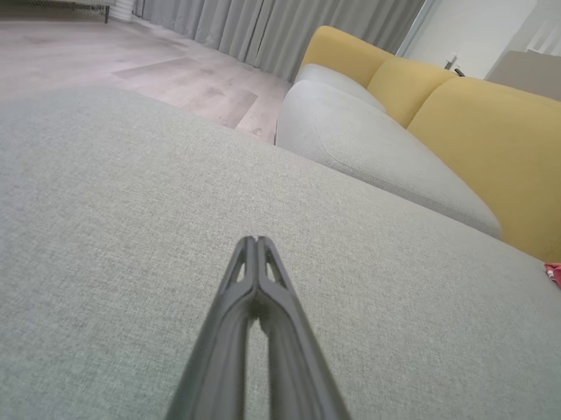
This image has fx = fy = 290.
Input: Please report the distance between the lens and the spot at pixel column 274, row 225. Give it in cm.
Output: 25.2 cm
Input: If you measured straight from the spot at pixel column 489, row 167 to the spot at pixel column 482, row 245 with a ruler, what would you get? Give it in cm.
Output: 68.6 cm
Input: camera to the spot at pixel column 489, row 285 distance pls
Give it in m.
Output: 0.320 m
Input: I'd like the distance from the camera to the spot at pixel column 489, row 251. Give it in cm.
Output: 41.9 cm
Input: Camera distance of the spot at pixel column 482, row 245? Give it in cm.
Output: 42.3 cm
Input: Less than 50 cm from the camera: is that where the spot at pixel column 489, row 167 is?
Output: no
